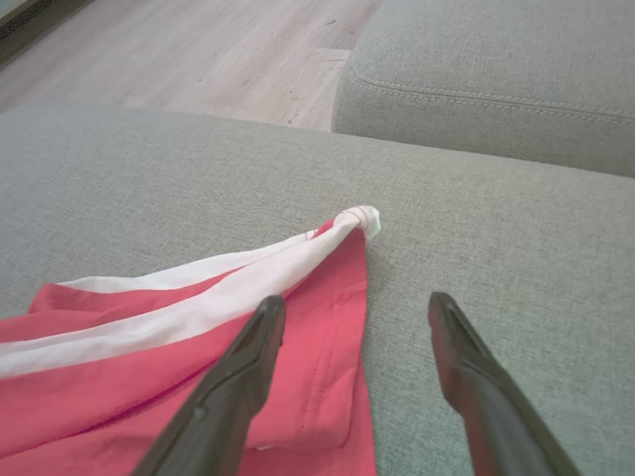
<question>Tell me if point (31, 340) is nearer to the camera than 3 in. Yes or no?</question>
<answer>No</answer>
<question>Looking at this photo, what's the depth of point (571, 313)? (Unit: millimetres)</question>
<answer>162 mm</answer>
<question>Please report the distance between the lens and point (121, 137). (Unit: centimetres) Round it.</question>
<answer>39 cm</answer>
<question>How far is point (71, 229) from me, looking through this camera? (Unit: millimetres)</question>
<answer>300 mm</answer>
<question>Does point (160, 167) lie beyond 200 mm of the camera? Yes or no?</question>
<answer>Yes</answer>
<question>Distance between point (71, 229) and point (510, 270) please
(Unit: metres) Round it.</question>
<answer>0.32 m</answer>
